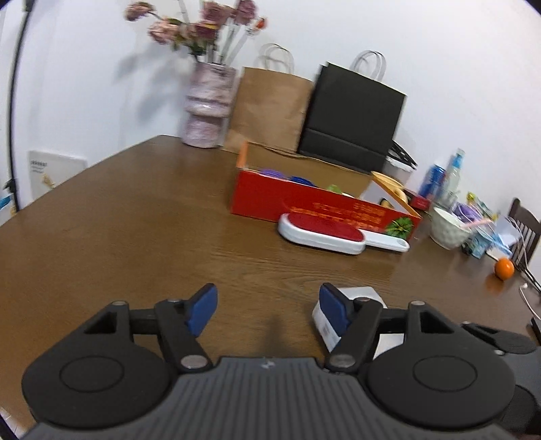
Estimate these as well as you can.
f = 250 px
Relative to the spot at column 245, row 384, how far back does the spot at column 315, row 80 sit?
62.1 centimetres.
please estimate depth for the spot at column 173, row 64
64.7 centimetres.
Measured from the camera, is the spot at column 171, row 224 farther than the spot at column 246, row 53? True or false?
False.
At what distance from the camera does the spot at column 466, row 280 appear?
39.8 centimetres.
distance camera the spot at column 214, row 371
5.5 centimetres.
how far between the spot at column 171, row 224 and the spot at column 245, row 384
29.1 centimetres.
